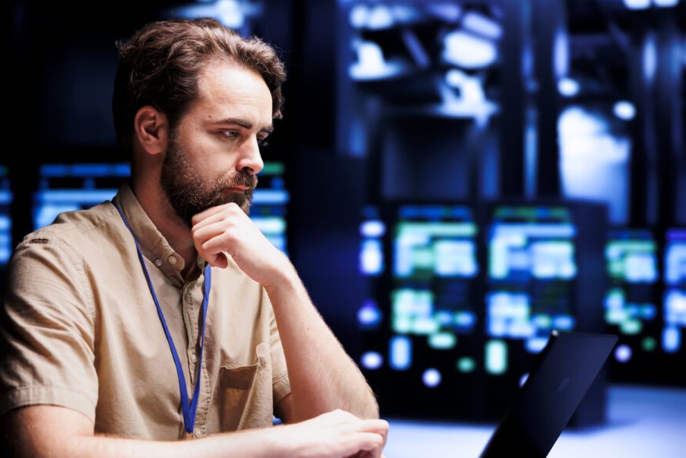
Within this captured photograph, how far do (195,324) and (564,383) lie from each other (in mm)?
771

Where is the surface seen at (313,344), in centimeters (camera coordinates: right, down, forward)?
(-6, 24, 200)

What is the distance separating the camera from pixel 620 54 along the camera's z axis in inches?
716

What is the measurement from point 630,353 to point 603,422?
9.38 feet

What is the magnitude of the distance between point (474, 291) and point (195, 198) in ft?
19.2

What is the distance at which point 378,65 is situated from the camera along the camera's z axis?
665 inches

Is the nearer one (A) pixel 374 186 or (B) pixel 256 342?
(B) pixel 256 342

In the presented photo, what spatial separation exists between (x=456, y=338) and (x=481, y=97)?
13.8 metres

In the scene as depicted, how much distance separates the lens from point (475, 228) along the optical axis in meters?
7.67

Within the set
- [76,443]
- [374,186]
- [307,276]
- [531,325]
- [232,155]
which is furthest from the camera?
[374,186]

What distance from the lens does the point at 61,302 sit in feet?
5.73

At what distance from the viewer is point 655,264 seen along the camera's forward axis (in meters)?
9.94

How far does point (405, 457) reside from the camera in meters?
6.16

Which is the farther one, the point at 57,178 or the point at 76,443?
the point at 57,178

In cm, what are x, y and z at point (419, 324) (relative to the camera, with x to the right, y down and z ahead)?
(61, 76, 786)

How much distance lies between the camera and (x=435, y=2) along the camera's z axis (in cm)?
1232

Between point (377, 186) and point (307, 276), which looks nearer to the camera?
point (307, 276)

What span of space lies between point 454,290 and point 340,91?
1.94m

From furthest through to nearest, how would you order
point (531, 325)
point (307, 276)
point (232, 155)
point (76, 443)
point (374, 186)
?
point (374, 186) → point (531, 325) → point (307, 276) → point (232, 155) → point (76, 443)

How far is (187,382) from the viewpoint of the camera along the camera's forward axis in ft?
6.37

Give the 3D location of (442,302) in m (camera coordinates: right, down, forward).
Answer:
(0.78, 0.58, 7.76)

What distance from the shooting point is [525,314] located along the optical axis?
7540 millimetres

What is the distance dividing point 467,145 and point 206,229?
68.3 ft
